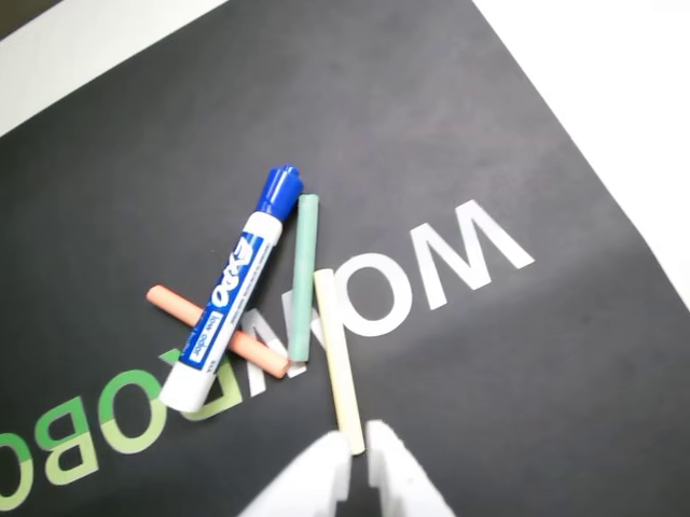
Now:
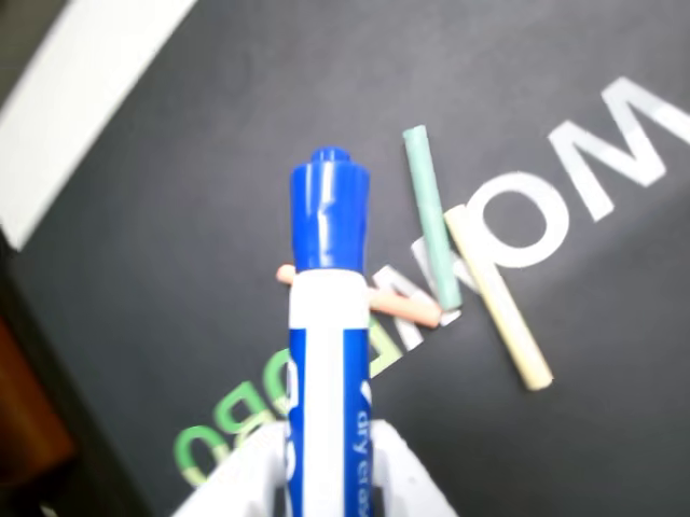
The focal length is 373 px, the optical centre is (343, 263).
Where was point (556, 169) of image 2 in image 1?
[410, 259]
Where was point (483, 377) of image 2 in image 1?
[312, 435]
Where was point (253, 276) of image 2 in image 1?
[125, 289]
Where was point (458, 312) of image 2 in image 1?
[305, 367]
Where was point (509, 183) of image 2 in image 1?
[373, 261]
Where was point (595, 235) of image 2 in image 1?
[428, 322]
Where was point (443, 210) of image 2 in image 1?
[314, 269]
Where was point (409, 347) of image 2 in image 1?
[252, 393]
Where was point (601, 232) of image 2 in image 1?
[432, 320]
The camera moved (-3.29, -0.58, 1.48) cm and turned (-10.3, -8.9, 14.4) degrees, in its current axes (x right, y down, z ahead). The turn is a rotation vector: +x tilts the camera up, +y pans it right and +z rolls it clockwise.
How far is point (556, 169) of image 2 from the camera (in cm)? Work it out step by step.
Match in image 1: (410, 259)
Lens distortion: small
Without the rotation = (410, 259) rotated by (10.3, 8.9, -14.4) degrees = (462, 165)
Shift in x = 462 - 556 = -94 px
Pixels from centre = 462 - 343 = 119 px
Depth = (focal length · move right - pixels from centre · move ahead) / shift = (373 · (-3.29) - 119 · 1.48) / (-94) = (-1227.17 - 176.12) / (-94) = -1403.29 / (-94) = 14.9 cm
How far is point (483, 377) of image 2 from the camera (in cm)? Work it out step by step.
Match in image 1: (312, 435)
Lens distortion: small
Without the rotation = (312, 435) rotated by (10.3, 8.9, -14.4) degrees = (403, 356)
Shift in x = 403 - 483 = -80 px
Pixels from centre = 403 - 343 = 60 px
Depth = (focal length · move right - pixels from centre · move ahead) / shift = (373 · (-3.29) - 60 · 1.48) / (-80) = (-1227.17 - 88.8) / (-80) = -1315.97 / (-80) = 16.4 cm
